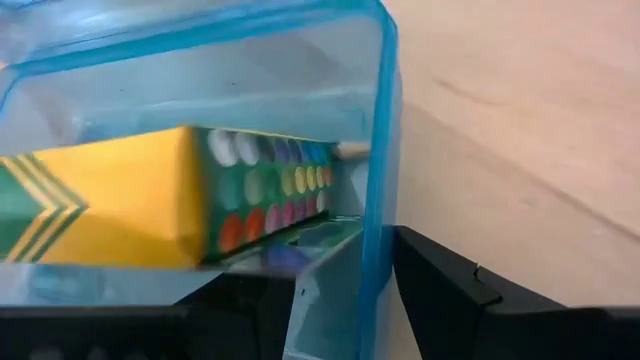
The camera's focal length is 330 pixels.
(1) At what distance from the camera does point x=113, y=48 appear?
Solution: It's roughly 8.9 inches from the lens.
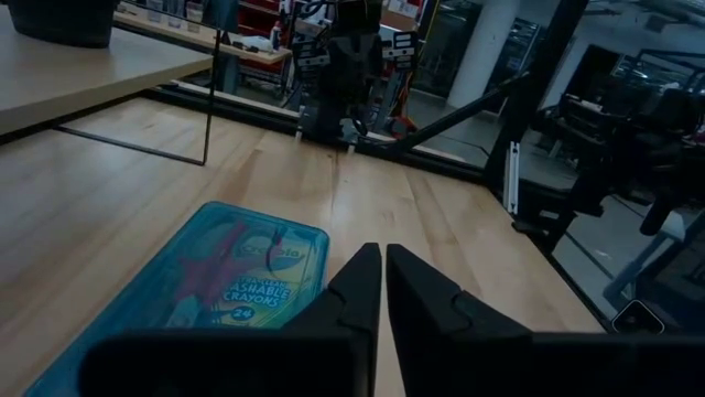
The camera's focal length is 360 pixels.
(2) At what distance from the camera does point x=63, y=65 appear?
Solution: It's roughly 9.5 inches from the lens.
